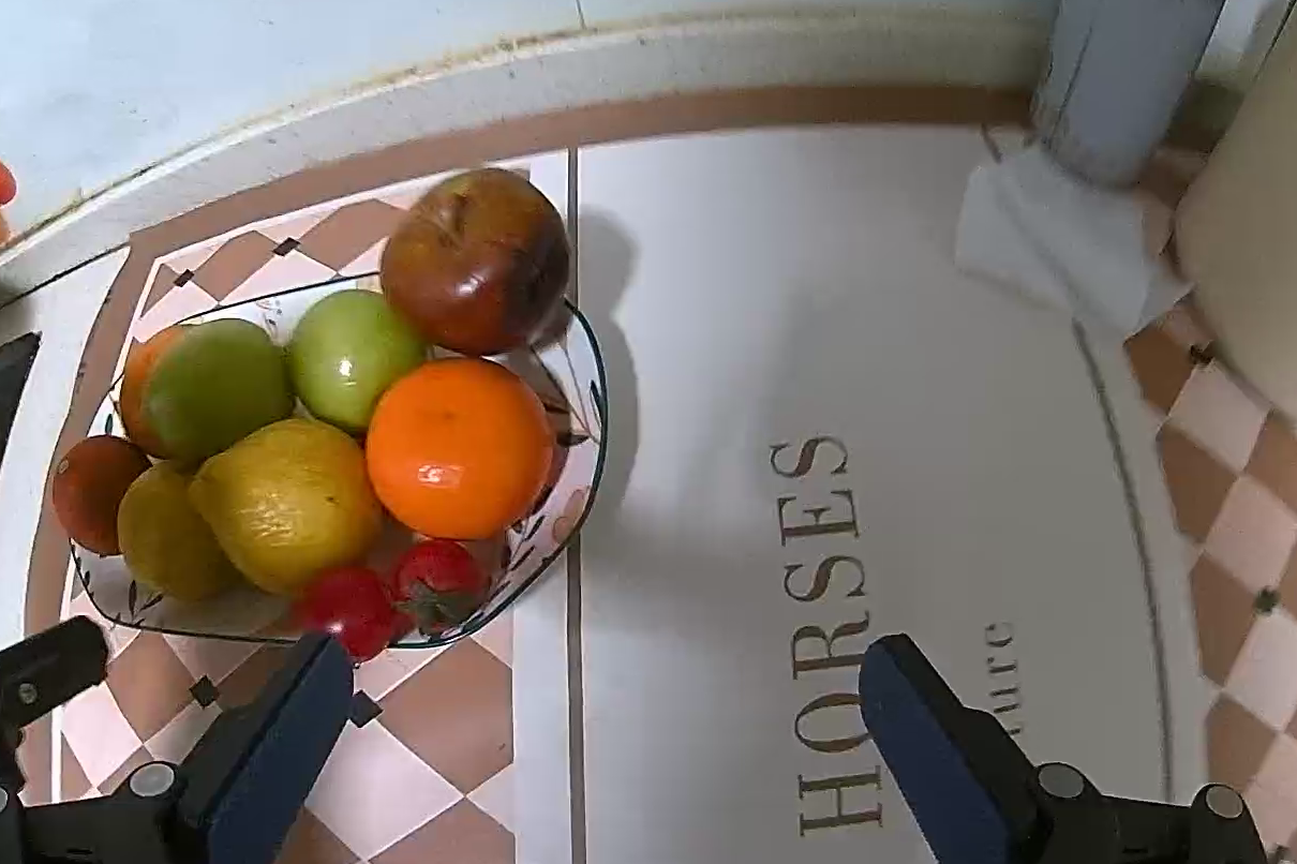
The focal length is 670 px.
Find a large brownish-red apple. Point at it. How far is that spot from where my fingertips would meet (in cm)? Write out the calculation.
Where the fingertips would meet: at (608, 639), depth ≈ 12.9 cm
Large brownish-red apple: at (479, 262), depth ≈ 19.0 cm
Ahead = object depth - fingertip depth = 19.0 - 12.9 = 6.1 cm
Right of the fingertips ≈ -3.8 cm
Down from the fingertips ≈ -9.4 cm
Straight-line distance = √(ahead² + right² + down²) = √(6.1² + (-3.8)² + (-9.4)²) = 11.8 cm
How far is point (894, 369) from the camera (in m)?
0.238
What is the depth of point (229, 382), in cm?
20.5
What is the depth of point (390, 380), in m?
0.220
